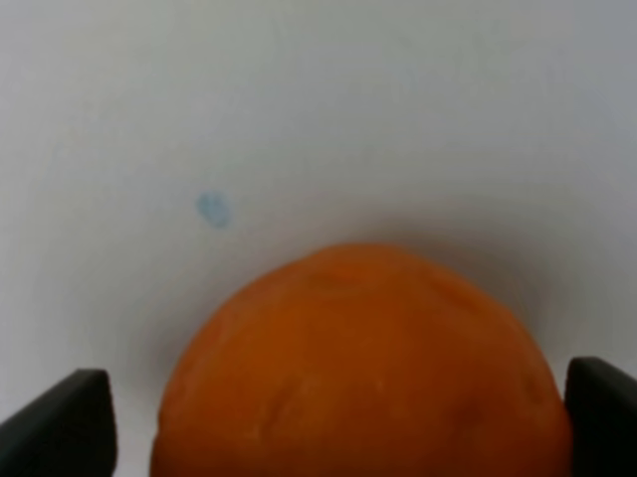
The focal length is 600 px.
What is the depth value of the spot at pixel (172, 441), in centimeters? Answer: 10.2 cm.
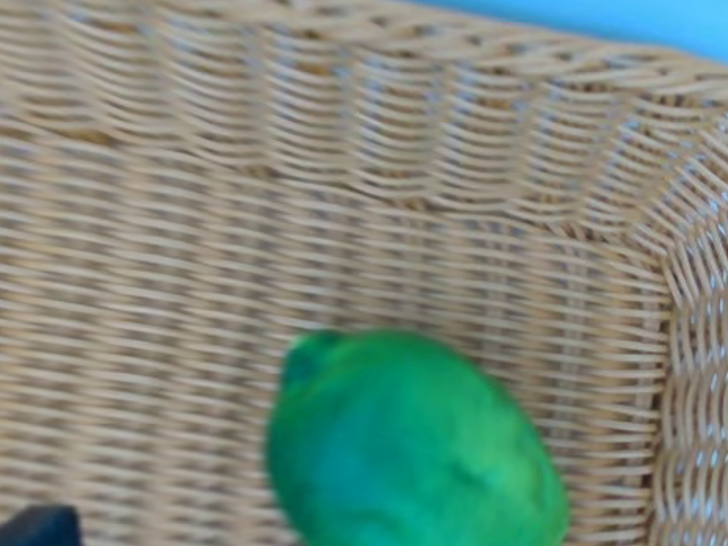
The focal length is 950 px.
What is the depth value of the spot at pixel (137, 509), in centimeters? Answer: 30.4 cm.
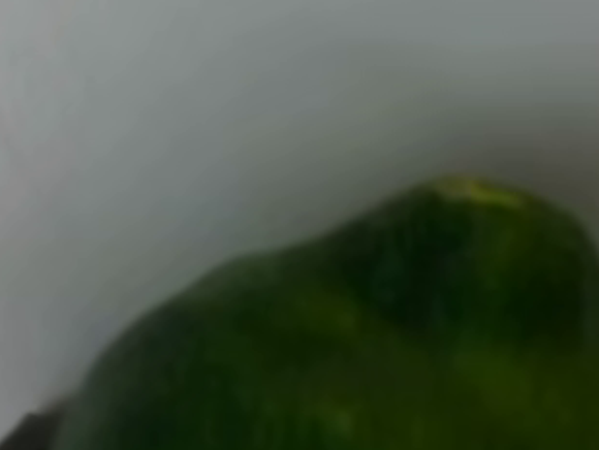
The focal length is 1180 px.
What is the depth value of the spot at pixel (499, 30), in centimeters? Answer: 13.1 cm.
